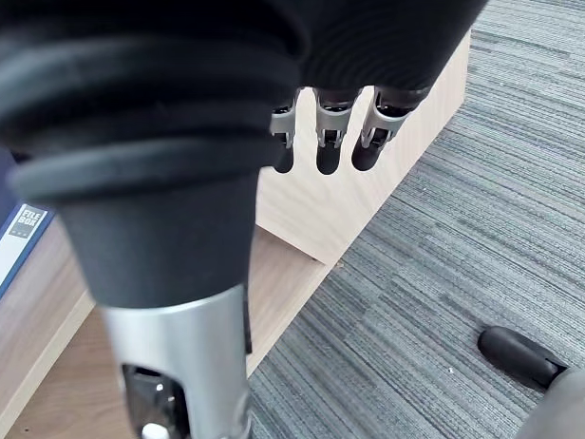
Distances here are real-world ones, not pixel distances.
(1) Can you measure point x=235, y=169 to point x=166, y=191? Tell me briefly.
Solution: Straight line: 1.3 cm.
(2) Is point x=501, y=429 located more distant from the camera compared to point x=166, y=191? True or false?
Solution: true
(3) Find the distance between point x=541, y=166 and the camera. Answer in a sentence.
Solution: Its depth is about 57.3 cm.
(4) Say the depth of point x=284, y=109. Answer in a sentence.
Solution: That's 12.8 cm.
(5) Please identify which of point x=572, y=341 and point x=235, y=169 is nearest the camera. Tell me briefly.
Solution: Point x=235, y=169.
